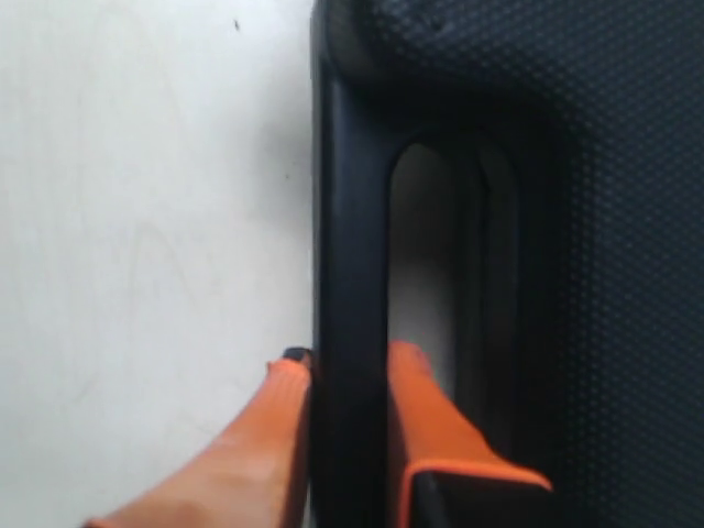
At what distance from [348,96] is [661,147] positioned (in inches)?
2.36

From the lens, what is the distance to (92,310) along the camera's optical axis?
167 mm

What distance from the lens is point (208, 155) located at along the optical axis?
0.167 metres

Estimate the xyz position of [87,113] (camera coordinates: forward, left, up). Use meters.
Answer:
(0.166, 0.080, 0.039)

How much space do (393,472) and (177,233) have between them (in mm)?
104

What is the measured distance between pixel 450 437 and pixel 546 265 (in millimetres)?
42

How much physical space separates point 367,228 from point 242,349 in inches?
3.28

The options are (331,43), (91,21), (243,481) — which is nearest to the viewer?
(243,481)

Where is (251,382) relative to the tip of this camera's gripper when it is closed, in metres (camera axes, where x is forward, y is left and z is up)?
(0.049, 0.030, -0.012)

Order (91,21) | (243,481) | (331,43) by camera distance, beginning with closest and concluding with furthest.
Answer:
1. (243,481)
2. (331,43)
3. (91,21)

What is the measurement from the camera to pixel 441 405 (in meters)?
0.090

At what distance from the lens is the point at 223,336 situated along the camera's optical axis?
0.168m

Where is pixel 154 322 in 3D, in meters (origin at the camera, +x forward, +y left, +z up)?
(0.168, 0.060, -0.025)

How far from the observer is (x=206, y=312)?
0.168 m

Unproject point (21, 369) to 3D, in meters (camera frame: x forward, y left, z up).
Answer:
(0.166, 0.100, -0.039)

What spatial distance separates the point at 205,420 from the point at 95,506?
0.140 feet

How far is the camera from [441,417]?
0.087 m

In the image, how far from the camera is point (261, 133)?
0.168 metres

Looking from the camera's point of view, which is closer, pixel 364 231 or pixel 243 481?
pixel 243 481

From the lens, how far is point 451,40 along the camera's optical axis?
93 millimetres

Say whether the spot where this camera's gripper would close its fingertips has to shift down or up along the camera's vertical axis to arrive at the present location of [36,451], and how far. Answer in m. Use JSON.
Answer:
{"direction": "down", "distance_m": 0.032}

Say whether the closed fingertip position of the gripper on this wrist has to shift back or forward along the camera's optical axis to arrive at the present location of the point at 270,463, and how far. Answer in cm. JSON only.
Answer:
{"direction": "back", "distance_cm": 4.8}

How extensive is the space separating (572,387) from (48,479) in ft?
0.510

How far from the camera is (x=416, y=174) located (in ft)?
0.552

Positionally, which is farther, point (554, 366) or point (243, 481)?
point (554, 366)

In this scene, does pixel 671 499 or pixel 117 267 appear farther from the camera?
pixel 117 267

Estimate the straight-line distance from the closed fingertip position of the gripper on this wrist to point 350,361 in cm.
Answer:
2.0
